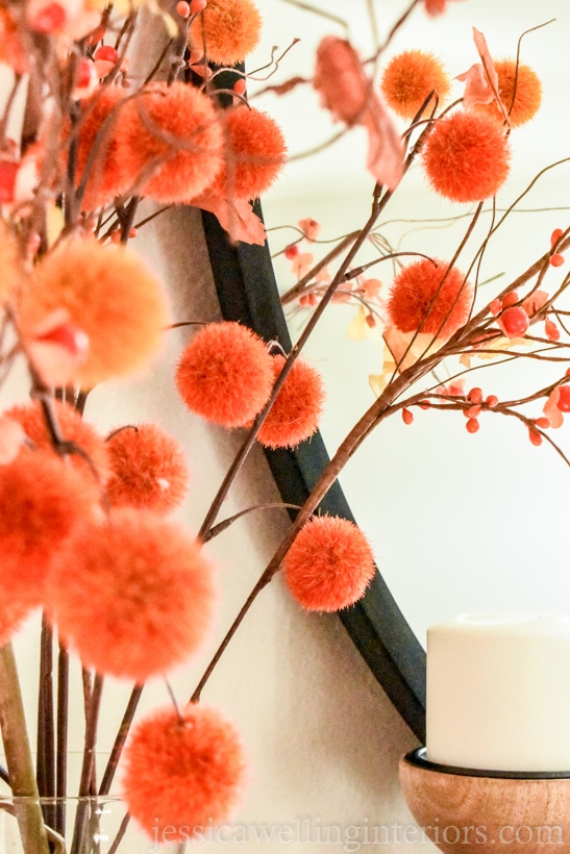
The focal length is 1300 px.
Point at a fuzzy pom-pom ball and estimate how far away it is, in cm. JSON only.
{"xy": [131, 595], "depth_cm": 33.1}
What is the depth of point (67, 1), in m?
0.339
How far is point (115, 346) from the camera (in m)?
0.331
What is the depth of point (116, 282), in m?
0.328
